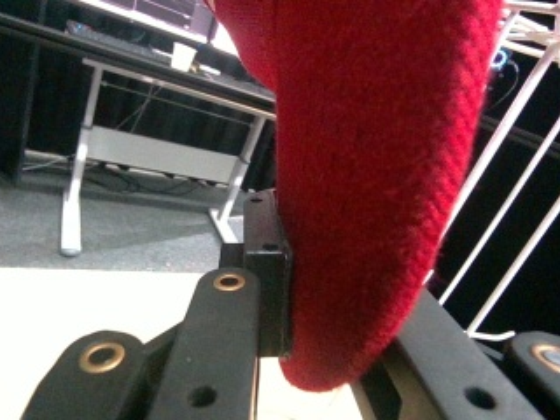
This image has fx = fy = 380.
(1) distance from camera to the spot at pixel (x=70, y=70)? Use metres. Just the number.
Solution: 1.646
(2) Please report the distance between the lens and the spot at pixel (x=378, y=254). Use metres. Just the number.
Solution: 0.062
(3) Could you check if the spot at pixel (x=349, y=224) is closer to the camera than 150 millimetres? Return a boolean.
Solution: True
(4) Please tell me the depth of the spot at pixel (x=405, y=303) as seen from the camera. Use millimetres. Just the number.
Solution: 64
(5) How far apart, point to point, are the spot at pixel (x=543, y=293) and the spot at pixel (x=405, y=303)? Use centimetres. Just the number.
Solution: 143.6
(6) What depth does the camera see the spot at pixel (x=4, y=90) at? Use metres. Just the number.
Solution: 1.298
